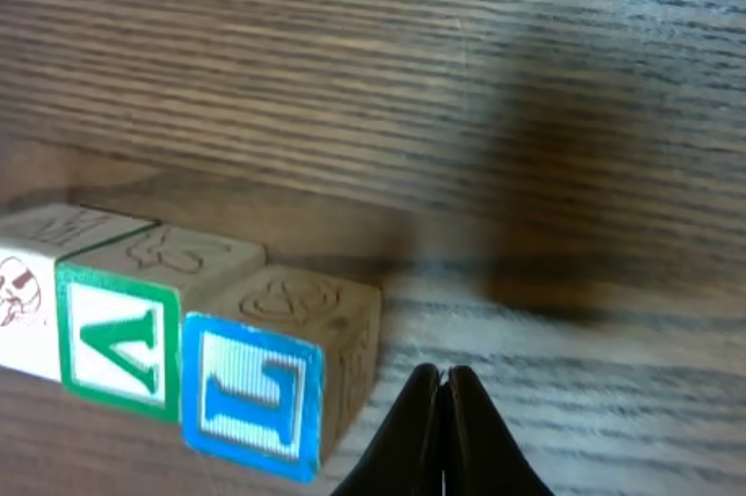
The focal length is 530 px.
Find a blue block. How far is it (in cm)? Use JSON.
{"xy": [252, 367], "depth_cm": 9.8}
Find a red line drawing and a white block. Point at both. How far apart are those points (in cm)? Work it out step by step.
Red line drawing: pixel (12, 292), depth ~ 11.0 cm
White block: pixel (0, 256), depth ~ 10.9 cm
Offset in the image plane ~ 0.8 cm
Depth offset = 11.0 - 10.9 = 0.1 cm
Total distance = sqrt(offset in the image plane**2 + depth offset**2) = sqrt(0.8**2 + 0.1**2) = 0.8 cm
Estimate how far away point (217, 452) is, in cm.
10.4
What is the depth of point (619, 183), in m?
0.105
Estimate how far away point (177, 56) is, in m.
0.124
